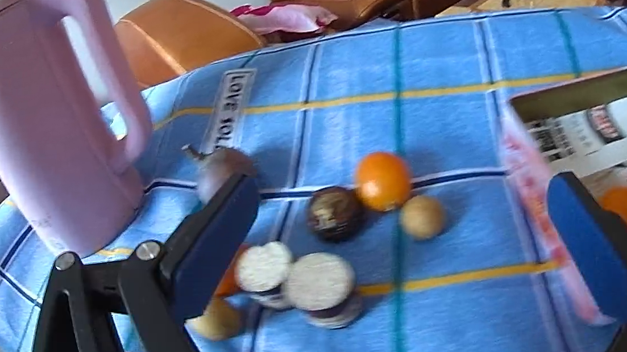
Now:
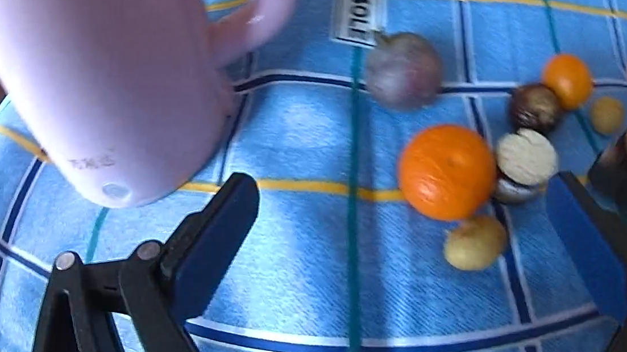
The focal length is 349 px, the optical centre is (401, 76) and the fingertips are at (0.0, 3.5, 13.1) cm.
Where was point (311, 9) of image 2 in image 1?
[192, 131]
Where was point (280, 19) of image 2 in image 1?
[139, 148]
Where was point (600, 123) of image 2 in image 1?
[411, 226]
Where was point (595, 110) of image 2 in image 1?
[407, 211]
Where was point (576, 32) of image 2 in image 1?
[433, 119]
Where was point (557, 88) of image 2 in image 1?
[362, 190]
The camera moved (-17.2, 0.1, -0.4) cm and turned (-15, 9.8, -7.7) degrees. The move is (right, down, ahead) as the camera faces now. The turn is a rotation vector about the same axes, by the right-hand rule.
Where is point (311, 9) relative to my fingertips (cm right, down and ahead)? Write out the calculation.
In image 1: (192, 131)
Lens distortion: too large to triangulate
Depth by eye ≈ 24.6 cm
Right of the camera ≈ -6.6 cm
Down from the camera ≈ -4.9 cm
Offset = (right, down, depth) - fingertips = (-6.6, -4.9, 24.6) - (0.0, 3.5, 13.1) = (-6.6, -8.4, 11.5) cm
Between the fingers? no
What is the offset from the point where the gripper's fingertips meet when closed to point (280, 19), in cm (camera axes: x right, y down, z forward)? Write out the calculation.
In image 1: (139, 148)
Lens distortion: too large to triangulate
Depth by eye ≈ 17.9 cm
Right of the camera ≈ -6.5 cm
Down from the camera ≈ -3.1 cm
Offset = (right, down, depth) - fingertips = (-6.5, -3.1, 17.9) - (0.0, 3.5, 13.1) = (-6.5, -6.6, 4.8) cm
Between the fingers? no
